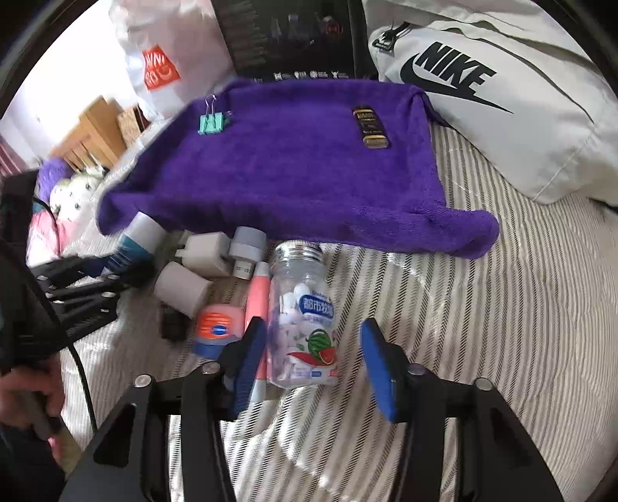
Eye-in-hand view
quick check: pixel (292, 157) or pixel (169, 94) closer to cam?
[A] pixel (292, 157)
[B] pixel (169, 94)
A
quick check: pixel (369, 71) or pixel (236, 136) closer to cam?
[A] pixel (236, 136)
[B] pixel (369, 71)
A
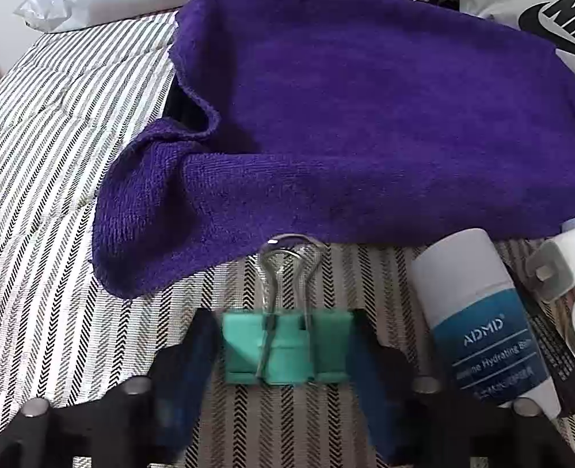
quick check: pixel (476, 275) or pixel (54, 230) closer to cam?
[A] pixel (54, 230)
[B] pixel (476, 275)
B
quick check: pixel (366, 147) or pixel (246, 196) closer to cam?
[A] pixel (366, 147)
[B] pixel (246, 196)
B
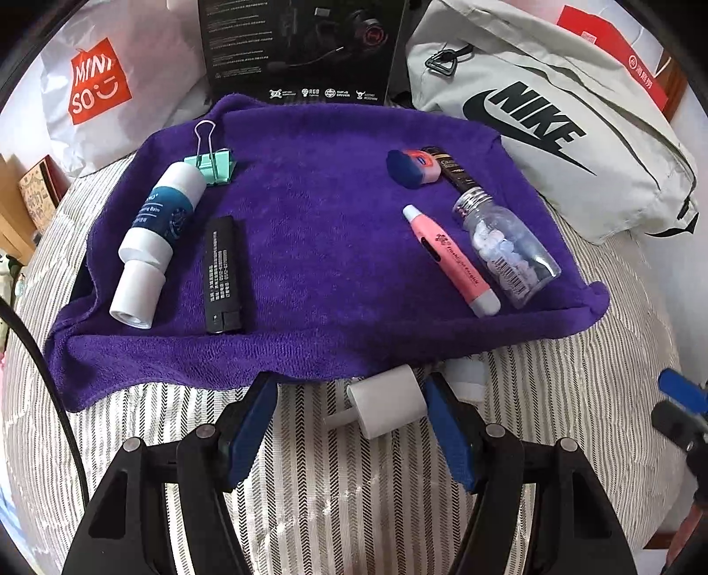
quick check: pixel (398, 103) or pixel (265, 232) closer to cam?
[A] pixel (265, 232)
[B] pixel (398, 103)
A
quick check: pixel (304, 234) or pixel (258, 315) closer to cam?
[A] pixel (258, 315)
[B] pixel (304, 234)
A
